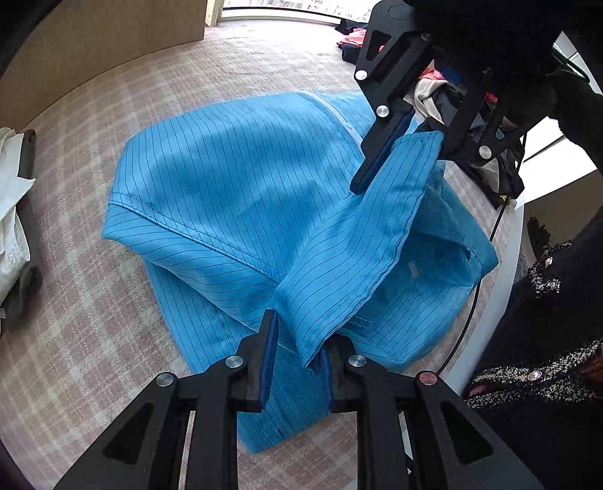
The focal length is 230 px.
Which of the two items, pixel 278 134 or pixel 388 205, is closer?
pixel 388 205

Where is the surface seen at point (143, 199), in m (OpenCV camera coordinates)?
(-0.090, -0.032, 0.110)

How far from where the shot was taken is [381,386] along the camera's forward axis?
0.061 m

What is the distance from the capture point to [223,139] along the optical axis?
134mm

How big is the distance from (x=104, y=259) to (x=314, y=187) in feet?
0.542

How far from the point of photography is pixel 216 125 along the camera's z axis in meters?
0.135

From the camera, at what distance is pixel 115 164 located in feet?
0.485

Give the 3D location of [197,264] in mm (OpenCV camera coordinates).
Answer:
(-53, 5, 114)

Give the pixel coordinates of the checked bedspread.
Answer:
(94,124)

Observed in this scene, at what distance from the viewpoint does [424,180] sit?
0.084 meters

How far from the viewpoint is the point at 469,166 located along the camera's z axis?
33.2 cm

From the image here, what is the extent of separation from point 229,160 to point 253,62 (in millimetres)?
239

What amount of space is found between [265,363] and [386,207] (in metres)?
0.081

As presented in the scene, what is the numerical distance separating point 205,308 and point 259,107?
0.153 m

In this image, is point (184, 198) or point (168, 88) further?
point (168, 88)

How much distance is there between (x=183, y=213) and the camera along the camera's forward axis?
4.68 inches

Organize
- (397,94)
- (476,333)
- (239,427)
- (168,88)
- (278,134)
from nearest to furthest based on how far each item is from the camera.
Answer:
(397,94) < (239,427) < (278,134) < (168,88) < (476,333)

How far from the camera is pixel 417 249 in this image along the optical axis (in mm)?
170
